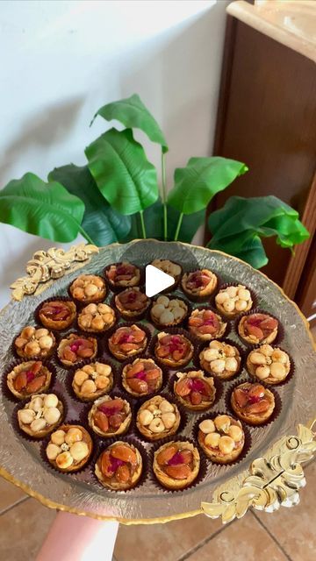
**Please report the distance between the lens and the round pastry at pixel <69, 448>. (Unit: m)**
0.679 metres

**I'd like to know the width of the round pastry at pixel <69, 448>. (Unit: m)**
0.043 metres

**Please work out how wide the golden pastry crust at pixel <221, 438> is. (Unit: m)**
0.043 metres

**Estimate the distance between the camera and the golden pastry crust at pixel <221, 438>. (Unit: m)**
0.685 metres

